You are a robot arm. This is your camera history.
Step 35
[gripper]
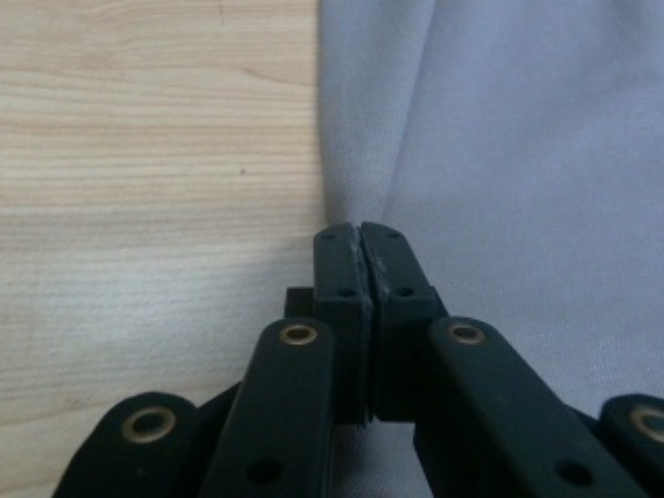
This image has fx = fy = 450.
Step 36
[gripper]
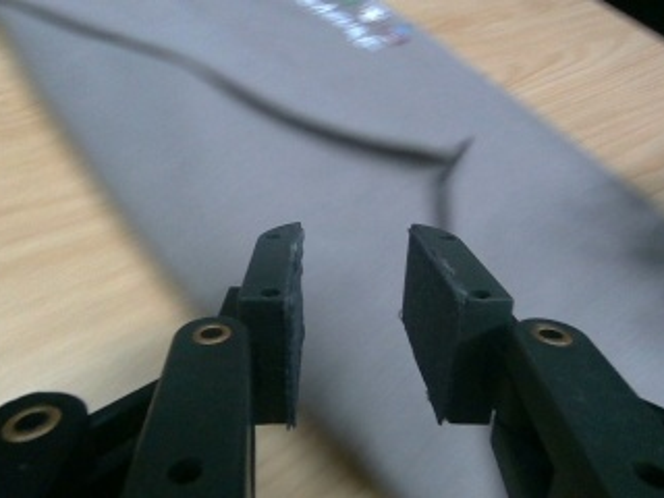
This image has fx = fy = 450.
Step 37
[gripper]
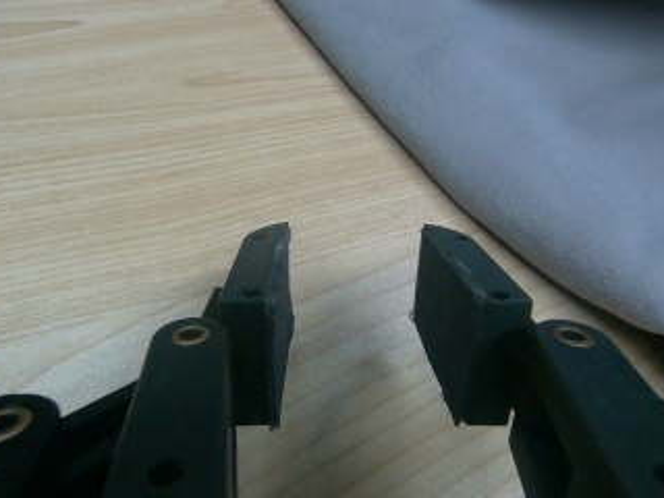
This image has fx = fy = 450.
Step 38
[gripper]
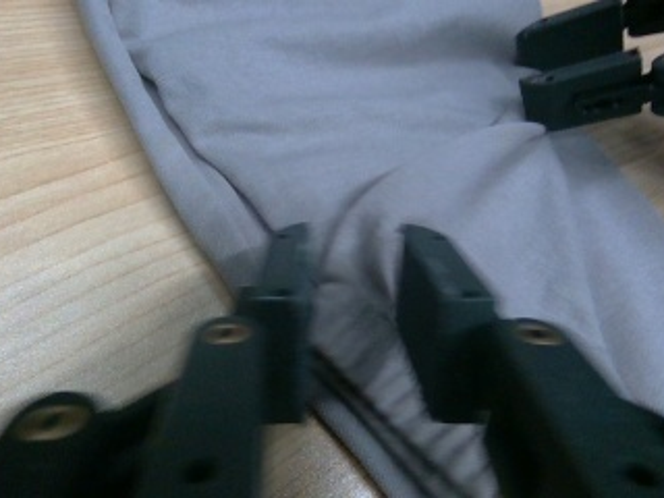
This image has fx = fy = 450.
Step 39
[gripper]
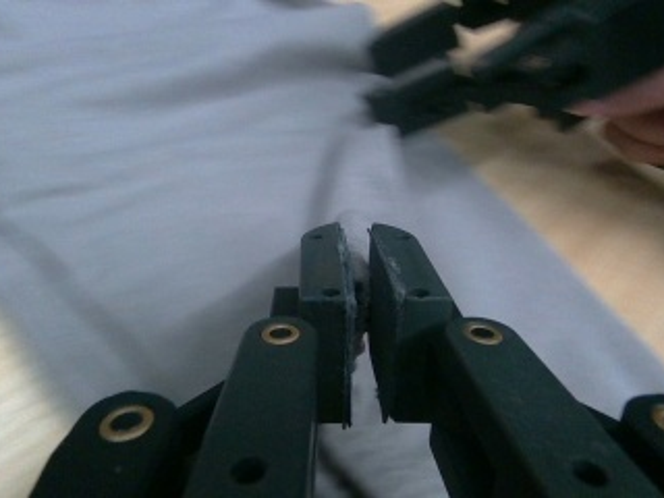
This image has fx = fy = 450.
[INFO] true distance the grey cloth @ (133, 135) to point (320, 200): 8 cm
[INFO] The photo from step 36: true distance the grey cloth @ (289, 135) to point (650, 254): 19 cm
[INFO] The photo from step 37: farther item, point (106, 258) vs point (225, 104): point (225, 104)
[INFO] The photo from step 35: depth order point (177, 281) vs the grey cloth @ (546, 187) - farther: the grey cloth @ (546, 187)
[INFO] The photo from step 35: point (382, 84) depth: 14 cm
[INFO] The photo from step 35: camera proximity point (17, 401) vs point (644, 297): point (17, 401)
